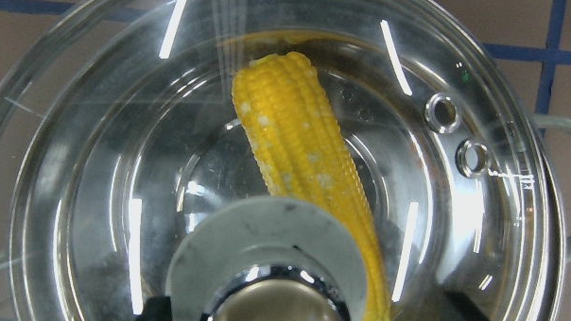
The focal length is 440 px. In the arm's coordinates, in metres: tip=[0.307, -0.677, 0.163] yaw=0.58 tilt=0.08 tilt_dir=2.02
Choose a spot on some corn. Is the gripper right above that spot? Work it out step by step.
Corn: at (280, 99)
Where the gripper would land: (302, 302)
Error right in the image ~ -0.005 m
Error up in the image ~ 0.078 m
Image right, in the arm's axes = (cos(yaw), sin(yaw)) = (cos(0.58), sin(0.58)) = (0.836, 0.548)
Image up, in the arm's axes = (-sin(yaw), cos(yaw)) = (-0.548, 0.836)
Move = error right * image right + error up * image up = -0.005 * (0.836, 0.548) + 0.078 * (-0.548, 0.836) = (-0.047, 0.062) m
Goal = tip + move = (0.307, -0.677) + (-0.047, 0.062) = (0.260, -0.615) m
Length of the move = sqrt((-0.047)**2 + 0.062**2) = 0.078 m
Lined up (within 0.02 m)? 0.078 >= 0.02, so no
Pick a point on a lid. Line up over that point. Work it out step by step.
Lid: at (113, 115)
Where the gripper would land: (302, 302)
Error right in the image ~ -0.081 m
Error up in the image ~ 0.071 m
Image right, in the arm's axes = (cos(yaw), sin(yaw)) = (cos(0.58), sin(0.58)) = (0.836, 0.548)
Image up, in the arm's axes = (-sin(yaw), cos(yaw)) = (-0.548, 0.836)
Move = error right * image right + error up * image up = -0.081 * (0.836, 0.548) + 0.071 * (-0.548, 0.836) = (-0.107, 0.015) m
Goal = tip + move = (0.307, -0.677) + (-0.107, 0.015) = (0.200, -0.662) m
Length of the move = sqrt((-0.107)**2 + 0.015**2) = 0.108 m
Lined up already (within 0.02 m)? 0.108 >= 0.02, so no
